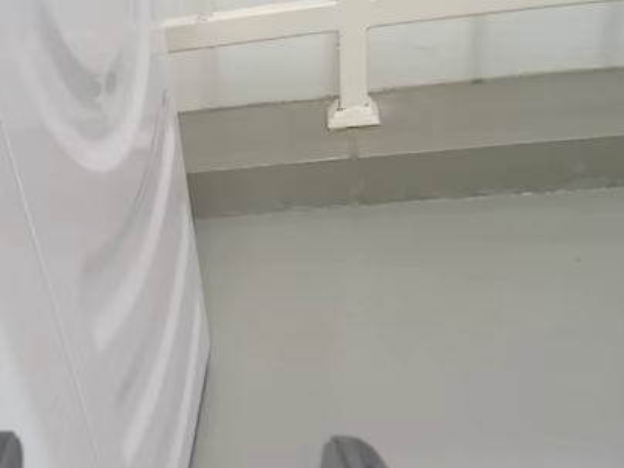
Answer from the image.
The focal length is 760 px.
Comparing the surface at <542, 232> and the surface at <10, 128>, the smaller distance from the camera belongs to the surface at <10, 128>.
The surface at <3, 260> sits 287 mm from the camera.
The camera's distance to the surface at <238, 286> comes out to 900 mm.
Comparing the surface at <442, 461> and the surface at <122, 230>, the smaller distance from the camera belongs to the surface at <122, 230>.
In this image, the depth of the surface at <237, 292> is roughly 887 mm.
